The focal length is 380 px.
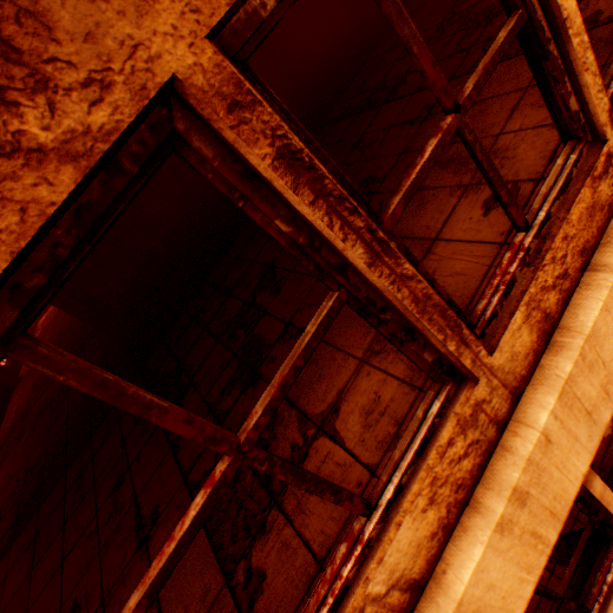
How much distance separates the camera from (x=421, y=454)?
1636 millimetres

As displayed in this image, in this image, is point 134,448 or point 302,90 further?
point 302,90

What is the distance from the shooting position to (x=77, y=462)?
5.47m

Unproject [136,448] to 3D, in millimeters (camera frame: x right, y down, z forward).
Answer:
(-1972, 1627, 4470)

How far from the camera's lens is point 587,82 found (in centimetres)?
167

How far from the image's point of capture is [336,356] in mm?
3009

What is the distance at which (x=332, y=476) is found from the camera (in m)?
2.44

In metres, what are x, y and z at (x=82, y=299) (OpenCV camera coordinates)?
(-5.61, -0.20, 9.37)

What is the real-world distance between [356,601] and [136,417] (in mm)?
4186

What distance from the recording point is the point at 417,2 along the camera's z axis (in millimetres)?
6685

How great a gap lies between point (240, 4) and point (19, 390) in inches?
602

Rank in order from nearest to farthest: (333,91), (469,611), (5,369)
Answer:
(469,611)
(333,91)
(5,369)

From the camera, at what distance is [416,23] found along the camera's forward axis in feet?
20.0

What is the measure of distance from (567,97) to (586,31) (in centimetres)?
224

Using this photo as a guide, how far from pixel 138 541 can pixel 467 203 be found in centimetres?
399

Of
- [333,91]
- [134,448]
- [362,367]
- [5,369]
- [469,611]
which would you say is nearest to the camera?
[469,611]

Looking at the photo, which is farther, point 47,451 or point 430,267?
point 47,451

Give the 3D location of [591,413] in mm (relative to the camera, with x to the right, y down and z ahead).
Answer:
(1466, 546, 2016)

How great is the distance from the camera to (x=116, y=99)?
0.76 meters

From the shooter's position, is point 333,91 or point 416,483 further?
point 333,91

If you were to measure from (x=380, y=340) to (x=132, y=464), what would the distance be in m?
3.28

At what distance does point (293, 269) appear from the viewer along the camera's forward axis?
14.0 feet

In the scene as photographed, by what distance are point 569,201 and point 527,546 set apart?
166 cm
